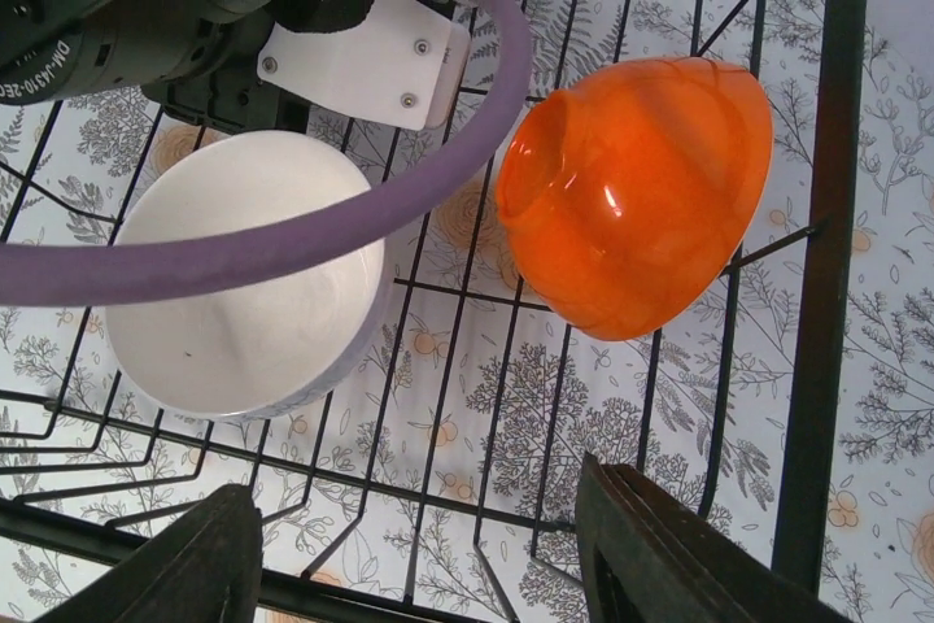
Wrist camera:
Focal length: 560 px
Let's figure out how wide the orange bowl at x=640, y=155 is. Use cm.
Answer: Roughly 9.3cm
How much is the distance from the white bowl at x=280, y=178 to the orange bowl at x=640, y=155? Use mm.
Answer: Roughly 140mm
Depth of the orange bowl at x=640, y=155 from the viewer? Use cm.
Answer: Roughly 18.7cm
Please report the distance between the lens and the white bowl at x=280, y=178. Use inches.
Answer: Roughly 9.2in
